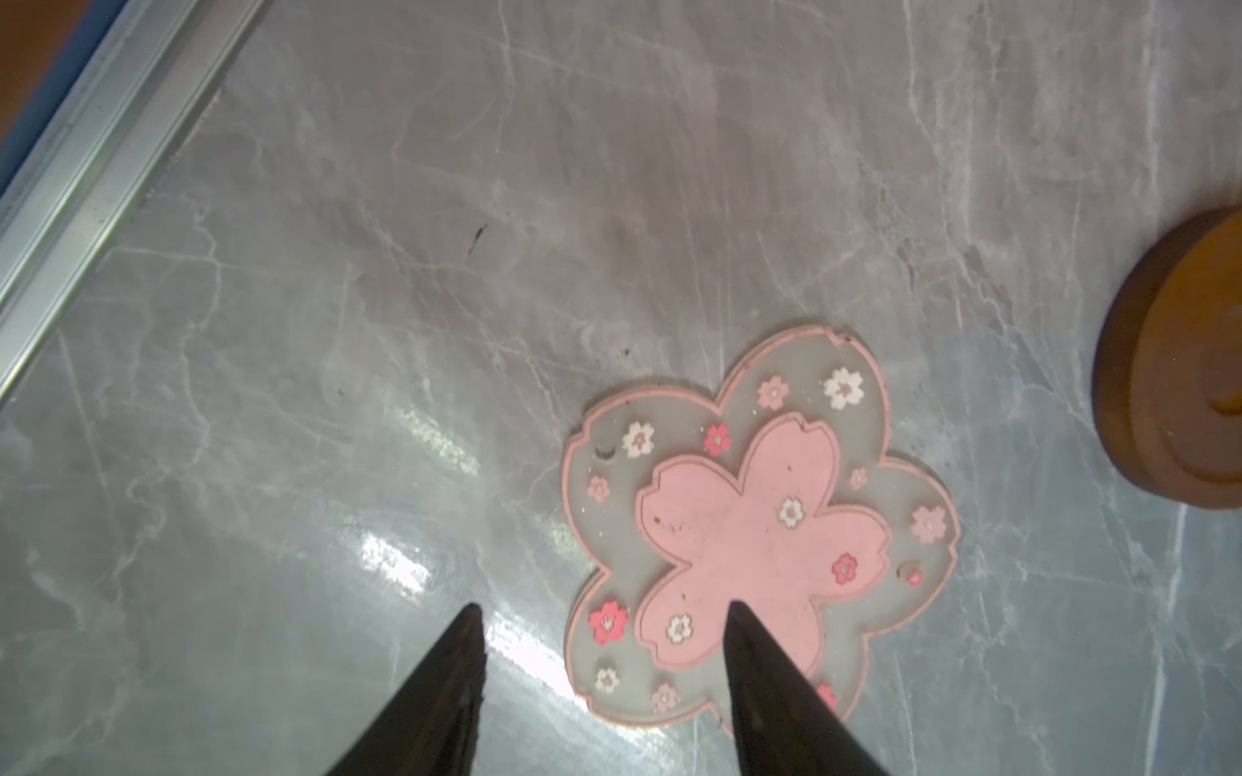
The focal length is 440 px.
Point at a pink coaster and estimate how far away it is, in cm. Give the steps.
Pixel: (748, 496)
Edge pixels: (575, 532), (957, 516)
Apparent size = √((957 − 575)² + (532 − 516)²) = 382 px
Physical size ≈ 14.8 cm
Distance from the camera = focal length × physical size ÷ apparent size = 440 × 14.8 ÷ 382 = 17.0 cm
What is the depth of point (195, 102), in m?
0.12
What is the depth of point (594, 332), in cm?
14.3
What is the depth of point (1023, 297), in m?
0.16
